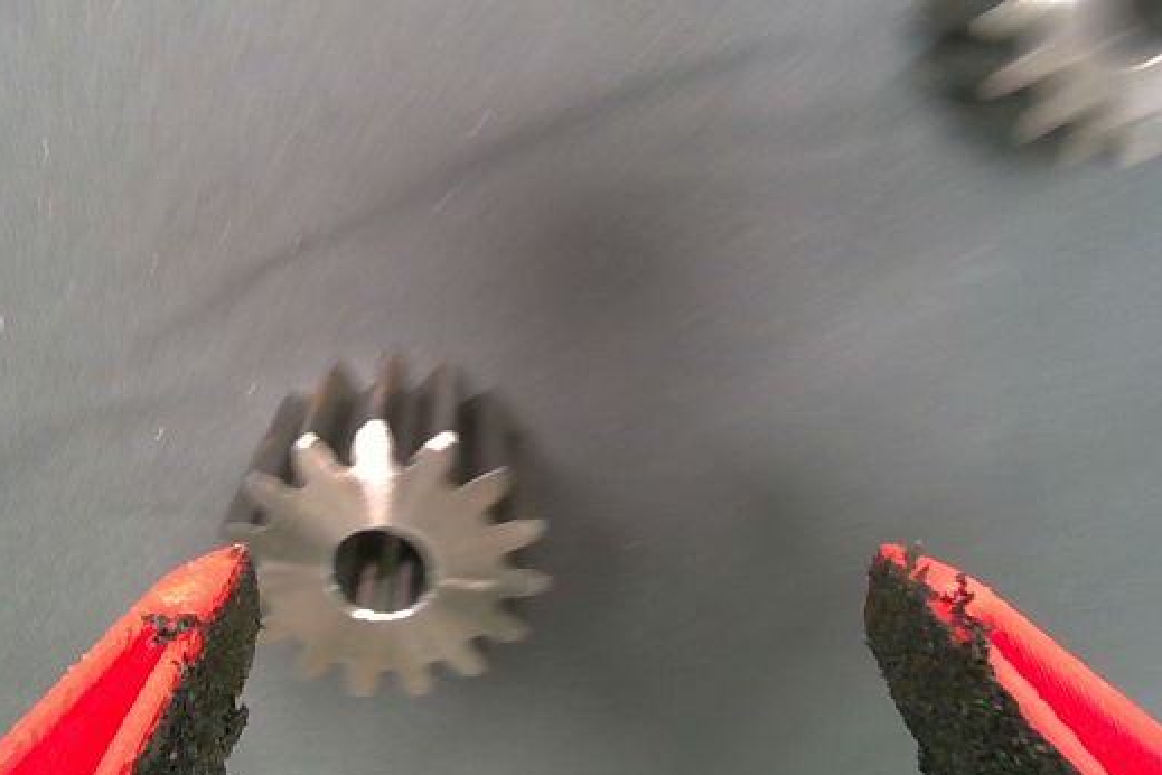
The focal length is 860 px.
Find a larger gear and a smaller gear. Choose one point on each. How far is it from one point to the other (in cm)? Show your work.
Larger gear: at (1100, 12), depth ≈ 11.4 cm
Smaller gear: at (375, 505), depth ≈ 12.9 cm
Offset across the image ≈ 12.0 cm
Depth offset = 12.9 - 11.4 = 1.5 cm
Total distance = sqrt(offset across the image^2 + depth offset^2) = sqrt(12.0^2 + 1.5^2) = 12.1 cm
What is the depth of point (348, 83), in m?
0.14
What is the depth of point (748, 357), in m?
0.16
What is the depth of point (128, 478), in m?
0.16
